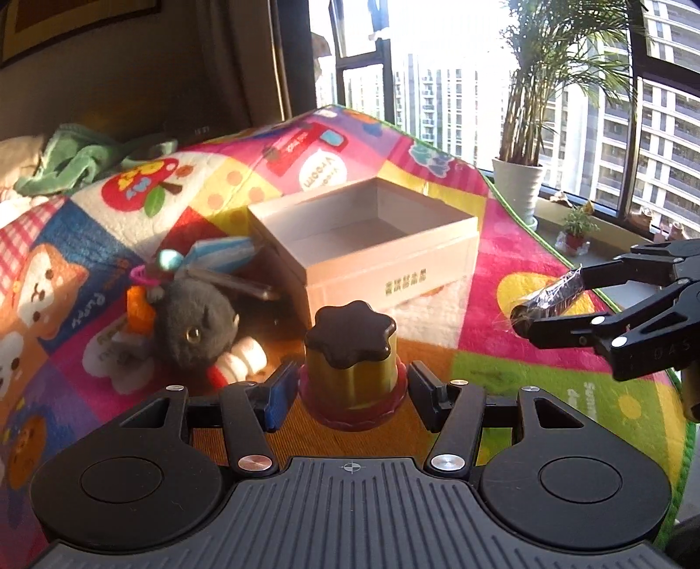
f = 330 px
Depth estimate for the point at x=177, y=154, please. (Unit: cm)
45.7 cm.
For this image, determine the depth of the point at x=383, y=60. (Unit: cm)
231.1 cm.
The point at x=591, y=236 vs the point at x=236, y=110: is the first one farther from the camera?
Yes.
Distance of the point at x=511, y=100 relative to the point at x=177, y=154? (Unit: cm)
174.1 cm.
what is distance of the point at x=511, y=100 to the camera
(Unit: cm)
144.0 cm.
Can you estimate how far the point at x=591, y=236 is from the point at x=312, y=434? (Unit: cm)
199.1 cm.
